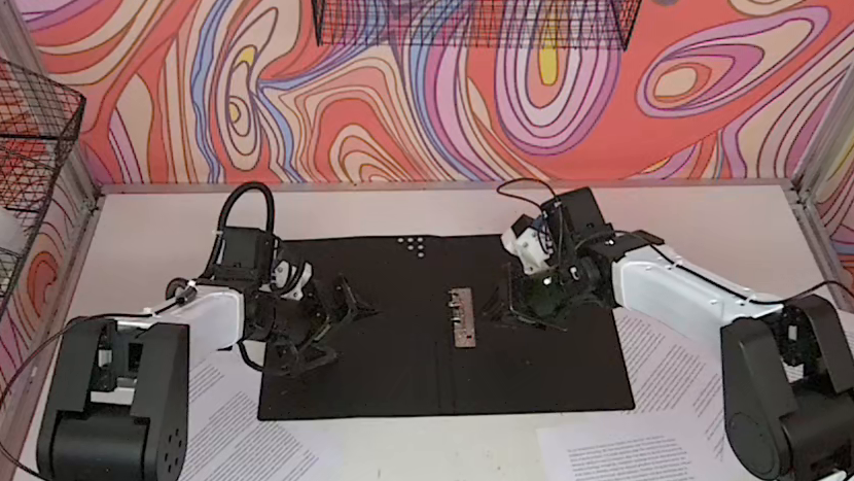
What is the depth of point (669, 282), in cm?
69.2
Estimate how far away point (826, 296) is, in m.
1.109
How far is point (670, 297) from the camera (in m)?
0.689
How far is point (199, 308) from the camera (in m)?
0.679
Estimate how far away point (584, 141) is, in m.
1.228
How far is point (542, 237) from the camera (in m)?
0.945
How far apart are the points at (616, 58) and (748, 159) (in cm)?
33.0
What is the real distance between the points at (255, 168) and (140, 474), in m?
0.771
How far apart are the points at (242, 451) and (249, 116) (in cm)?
51.9
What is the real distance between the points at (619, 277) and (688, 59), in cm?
52.2
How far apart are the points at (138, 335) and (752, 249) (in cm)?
94.0
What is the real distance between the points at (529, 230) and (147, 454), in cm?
56.6
